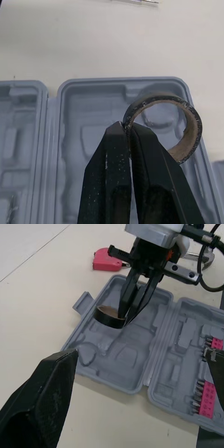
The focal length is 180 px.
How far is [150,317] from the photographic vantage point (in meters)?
0.303

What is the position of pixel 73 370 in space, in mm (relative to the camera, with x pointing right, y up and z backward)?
(-19, -17, -93)

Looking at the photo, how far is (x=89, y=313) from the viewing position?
29.0 centimetres

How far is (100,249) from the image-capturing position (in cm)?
39.5

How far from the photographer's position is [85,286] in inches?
13.68

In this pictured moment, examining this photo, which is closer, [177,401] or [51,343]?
[177,401]

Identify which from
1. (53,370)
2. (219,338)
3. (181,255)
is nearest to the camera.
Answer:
(53,370)

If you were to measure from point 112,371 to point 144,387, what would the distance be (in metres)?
0.049

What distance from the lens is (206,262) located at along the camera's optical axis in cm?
38.5

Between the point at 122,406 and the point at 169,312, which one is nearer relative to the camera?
the point at 122,406

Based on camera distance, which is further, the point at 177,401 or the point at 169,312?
the point at 169,312

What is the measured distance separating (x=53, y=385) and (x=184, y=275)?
18.2 cm

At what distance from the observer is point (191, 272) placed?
0.194 metres

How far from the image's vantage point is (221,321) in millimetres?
299

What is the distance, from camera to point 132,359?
10.31 inches

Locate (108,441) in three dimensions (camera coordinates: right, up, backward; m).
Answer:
(-0.003, -0.125, -0.216)

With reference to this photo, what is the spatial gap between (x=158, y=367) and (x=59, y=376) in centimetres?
19.4

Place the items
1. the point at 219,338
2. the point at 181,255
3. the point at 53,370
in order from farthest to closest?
1. the point at 219,338
2. the point at 181,255
3. the point at 53,370

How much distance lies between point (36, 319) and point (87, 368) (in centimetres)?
12.7

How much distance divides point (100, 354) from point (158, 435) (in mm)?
129

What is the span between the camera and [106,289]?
0.320 metres

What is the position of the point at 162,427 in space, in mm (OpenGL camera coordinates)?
(64, -115, -224)

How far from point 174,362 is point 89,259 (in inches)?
10.94
